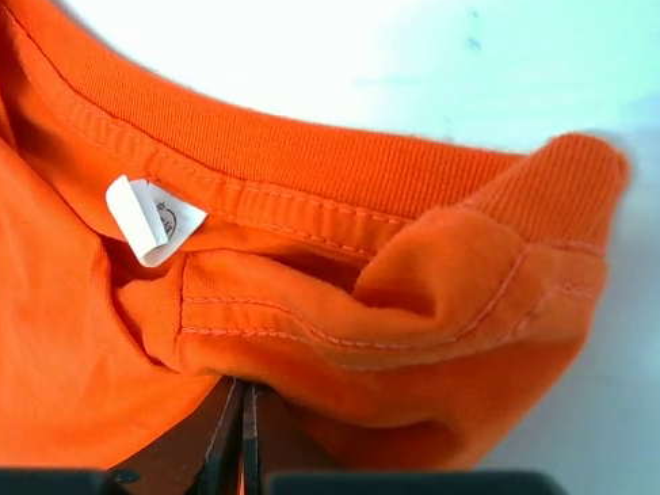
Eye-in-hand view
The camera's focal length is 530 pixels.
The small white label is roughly 0.022 m across.
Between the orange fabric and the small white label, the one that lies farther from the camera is the small white label.
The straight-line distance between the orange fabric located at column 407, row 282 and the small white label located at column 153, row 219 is 0.065 m.
